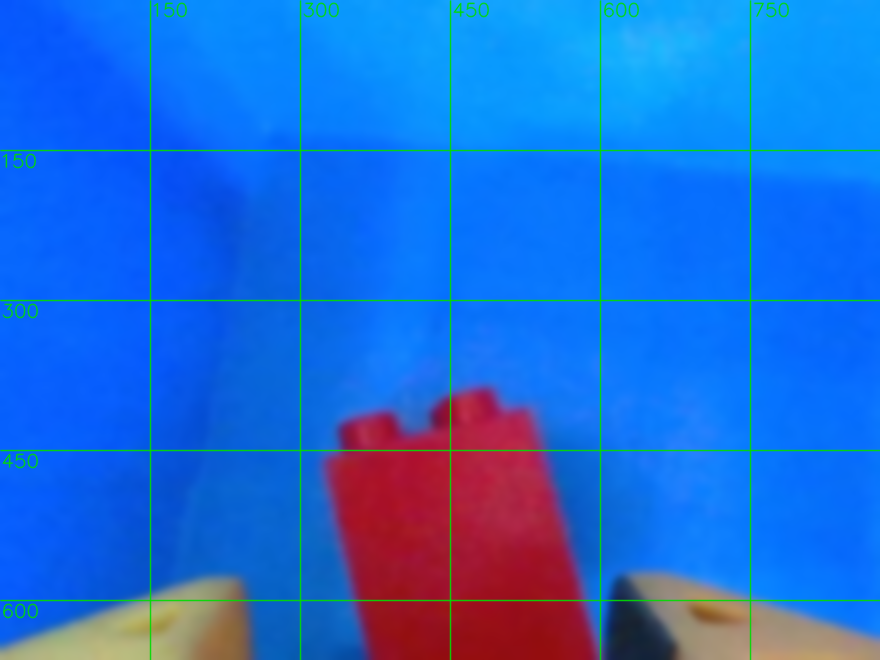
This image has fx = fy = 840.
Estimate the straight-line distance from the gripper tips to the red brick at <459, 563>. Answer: approx. 0.030 m
